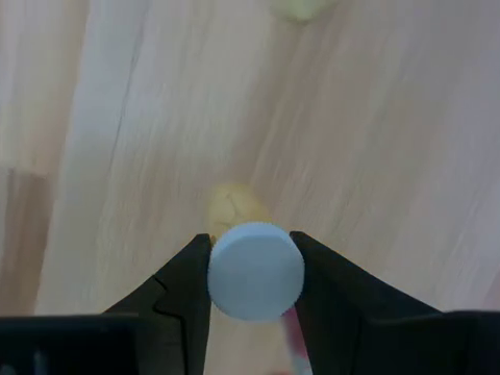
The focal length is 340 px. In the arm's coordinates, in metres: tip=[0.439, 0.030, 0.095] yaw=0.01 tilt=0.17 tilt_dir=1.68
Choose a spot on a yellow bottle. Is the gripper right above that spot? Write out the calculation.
Yellow bottle: at (256, 273)
Spot straight below the gripper: (248, 249)
Error right in the picture ≈ 0.001 m
Error up in the picture ≈ 0.002 m
Picture right, in the arm's axes = (cos(yaw), sin(yaw)) = (cos(0.01), sin(0.01)) = (1.000, 0.010)
Picture up, in the arm's axes = (-sin(yaw), cos(yaw)) = (-0.010, 1.000)
Move = error right × picture right + error up × picture up = 0.001 × (1.000, 0.010) + 0.002 × (-0.010, 1.000) = (0.001, 0.002) m
Target = tip + move = (0.439, 0.030) + (0.001, 0.002) = (0.440, 0.032) m
Distance to move = √(0.001² + 0.002²) = 0.002 m
Lined up (within 0.02 m)? 0.002 < 0.02, so yes
